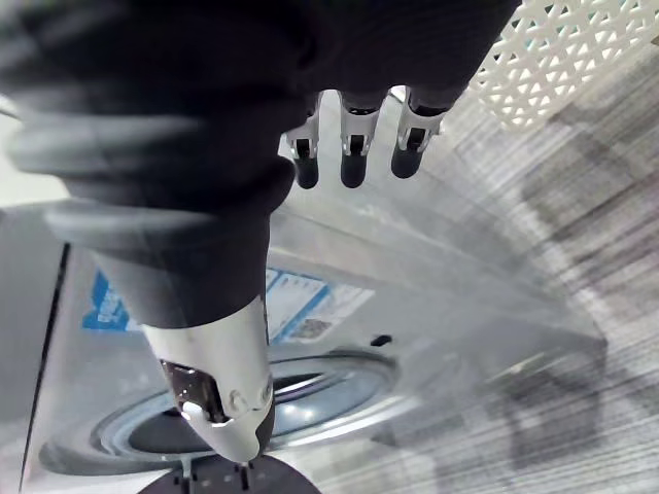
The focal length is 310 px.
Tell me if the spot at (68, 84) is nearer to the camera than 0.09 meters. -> Yes
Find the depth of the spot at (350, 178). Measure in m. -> 0.185
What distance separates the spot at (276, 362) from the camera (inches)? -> 10.5
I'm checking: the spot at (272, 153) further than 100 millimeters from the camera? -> No
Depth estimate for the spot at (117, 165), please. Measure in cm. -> 4.7
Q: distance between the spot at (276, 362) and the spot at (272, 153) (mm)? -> 237
